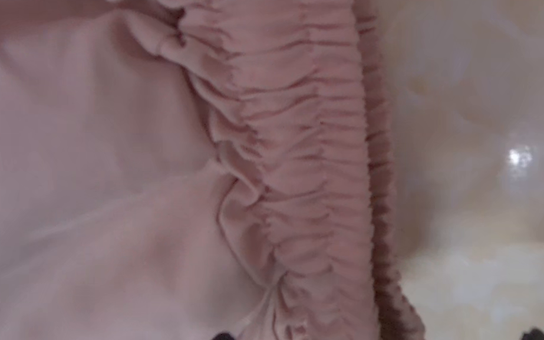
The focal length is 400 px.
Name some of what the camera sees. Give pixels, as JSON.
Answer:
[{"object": "gathered waistband", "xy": [290, 82]}]

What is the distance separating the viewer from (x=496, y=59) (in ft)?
0.281

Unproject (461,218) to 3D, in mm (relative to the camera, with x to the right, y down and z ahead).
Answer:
(55, 13, 107)

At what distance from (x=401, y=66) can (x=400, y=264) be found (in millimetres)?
59

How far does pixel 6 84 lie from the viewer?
0.105 meters

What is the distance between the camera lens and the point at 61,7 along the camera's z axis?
0.095 metres

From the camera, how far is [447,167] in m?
0.102

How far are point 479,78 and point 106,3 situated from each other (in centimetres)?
8.6

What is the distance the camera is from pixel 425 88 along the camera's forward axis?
0.094 m

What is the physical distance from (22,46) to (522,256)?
13.5 centimetres

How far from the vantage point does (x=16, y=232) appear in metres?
0.127

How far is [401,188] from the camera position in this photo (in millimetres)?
109

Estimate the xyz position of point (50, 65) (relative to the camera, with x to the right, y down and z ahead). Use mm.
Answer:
(-46, -22, 99)

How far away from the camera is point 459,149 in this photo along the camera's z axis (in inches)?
3.89
